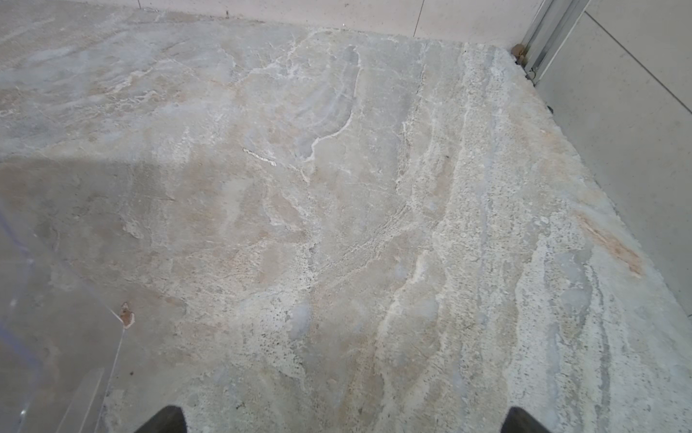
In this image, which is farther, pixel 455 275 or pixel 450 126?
pixel 450 126

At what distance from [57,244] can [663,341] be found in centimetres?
36.5

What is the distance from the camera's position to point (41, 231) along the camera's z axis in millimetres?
178

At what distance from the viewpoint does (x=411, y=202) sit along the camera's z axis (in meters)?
0.238

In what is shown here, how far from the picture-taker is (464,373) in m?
0.171

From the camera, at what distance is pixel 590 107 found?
0.377 meters

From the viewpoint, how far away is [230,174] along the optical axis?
225mm

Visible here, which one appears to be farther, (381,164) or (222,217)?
(381,164)

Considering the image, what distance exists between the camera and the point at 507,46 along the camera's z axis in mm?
446

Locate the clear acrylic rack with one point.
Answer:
(3, 329)

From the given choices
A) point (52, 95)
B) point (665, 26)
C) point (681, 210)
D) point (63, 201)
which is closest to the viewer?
point (63, 201)

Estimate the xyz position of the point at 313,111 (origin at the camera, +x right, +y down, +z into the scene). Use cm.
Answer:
(-2.9, -8.2, 28.2)

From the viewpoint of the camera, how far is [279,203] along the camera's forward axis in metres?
0.217

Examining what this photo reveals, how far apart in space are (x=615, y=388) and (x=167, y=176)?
0.971 ft

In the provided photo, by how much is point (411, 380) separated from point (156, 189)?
0.188 metres

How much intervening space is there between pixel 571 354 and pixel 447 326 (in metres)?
0.075

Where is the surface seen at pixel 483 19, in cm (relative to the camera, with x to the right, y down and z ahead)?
(16.7, -22.3, 42.0)

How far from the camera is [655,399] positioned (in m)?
0.181
